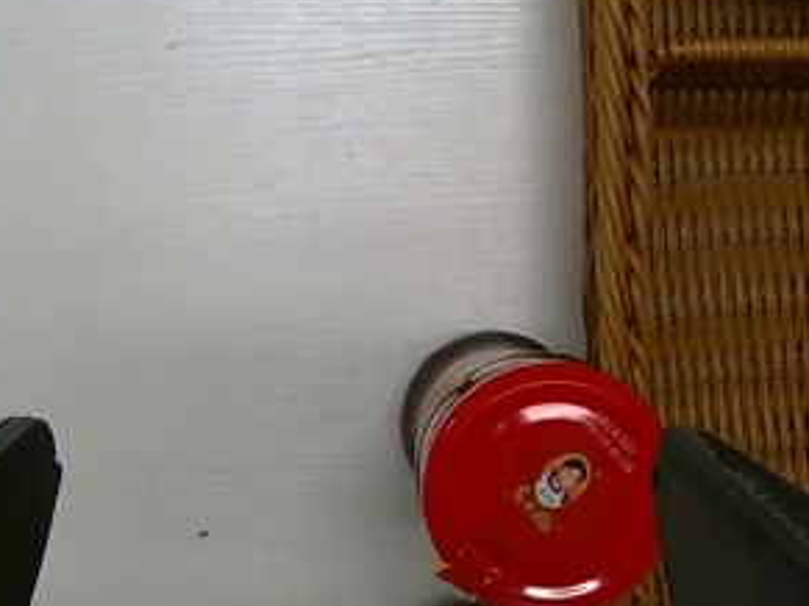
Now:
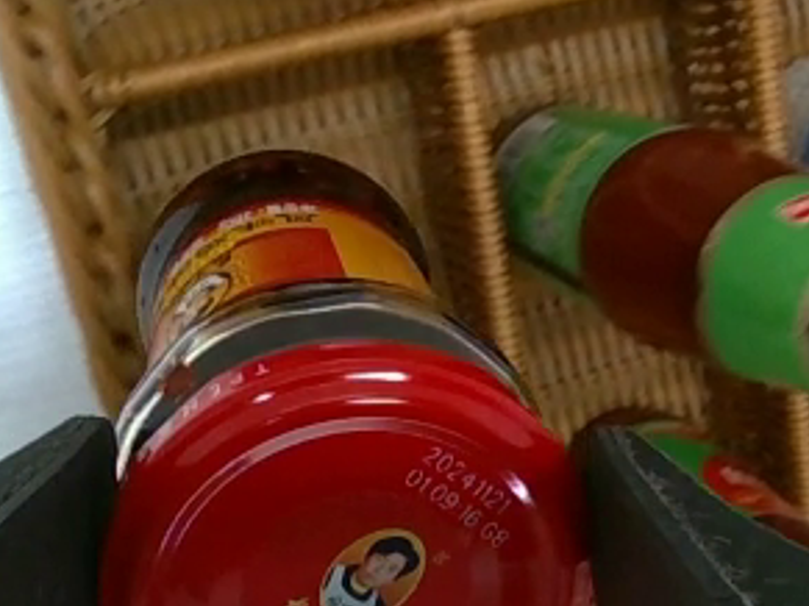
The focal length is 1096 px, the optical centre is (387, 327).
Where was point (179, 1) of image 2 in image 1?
[690, 37]
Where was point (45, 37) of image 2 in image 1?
[636, 4]
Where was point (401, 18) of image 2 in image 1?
out of view
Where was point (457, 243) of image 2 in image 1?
out of view
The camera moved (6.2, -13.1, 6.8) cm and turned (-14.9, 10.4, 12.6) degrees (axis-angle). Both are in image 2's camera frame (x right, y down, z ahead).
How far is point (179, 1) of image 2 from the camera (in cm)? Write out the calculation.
In image 1: (690, 37)
Lens distortion: small
With the camera's turn undone = (690, 37) rotated by (14.9, -10.4, -12.6) degrees = (398, -328)
Parallax in y = -328 - 1 = -329 px
Pixels from centre = -328 - 327 = -655 px
Depth = (focal length * move down - pixels from centre * move ahead) / parallax = (1096 * (-13.1) - (-655) * 6.8) / (-329) = (-14357.6 - (-4454)) / (-329) = -9903.6 / (-329) = 30.1 cm
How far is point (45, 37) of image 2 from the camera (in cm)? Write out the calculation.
In image 1: (636, 4)
Lens distortion: small
With the camera's turn undone = (636, 4) rotated by (14.9, -10.4, -12.6) degrees = (334, -359)
Parallax in y = -359 - 37 = -396 px
Pixels from centre = -359 - 327 = -686 px
Depth = (focal length * move down - pixels from centre * move ahead) / parallax = (1096 * (-13.1) - (-686) * 6.8) / (-396) = (-14357.6 - (-4664.8)) / (-396) = -9692.8 / (-396) = 24.5 cm
